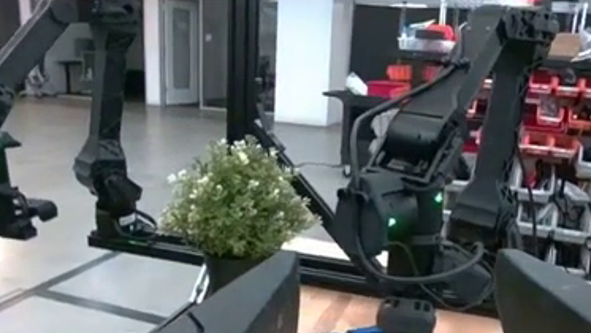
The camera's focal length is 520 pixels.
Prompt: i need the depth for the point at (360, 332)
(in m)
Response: 0.621 meters

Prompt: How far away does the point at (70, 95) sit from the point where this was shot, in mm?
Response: 5665 millimeters

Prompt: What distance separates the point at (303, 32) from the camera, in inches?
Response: 212.3 inches

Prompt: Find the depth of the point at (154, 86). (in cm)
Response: 554.0 centimeters

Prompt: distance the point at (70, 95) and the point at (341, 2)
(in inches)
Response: 118.8 inches

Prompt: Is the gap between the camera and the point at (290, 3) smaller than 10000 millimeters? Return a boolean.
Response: true

